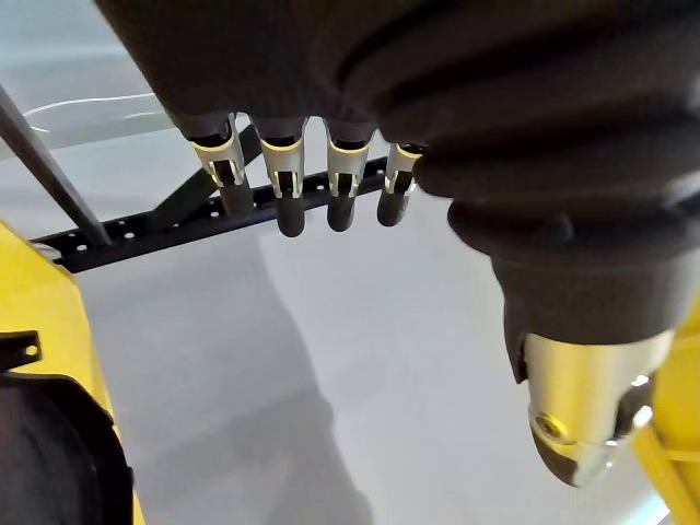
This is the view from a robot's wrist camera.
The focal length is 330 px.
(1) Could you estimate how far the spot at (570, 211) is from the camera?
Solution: about 8.8 cm
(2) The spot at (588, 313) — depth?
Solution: about 10.5 cm
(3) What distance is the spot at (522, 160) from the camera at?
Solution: about 8.2 cm
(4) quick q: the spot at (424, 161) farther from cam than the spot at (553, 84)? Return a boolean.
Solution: true
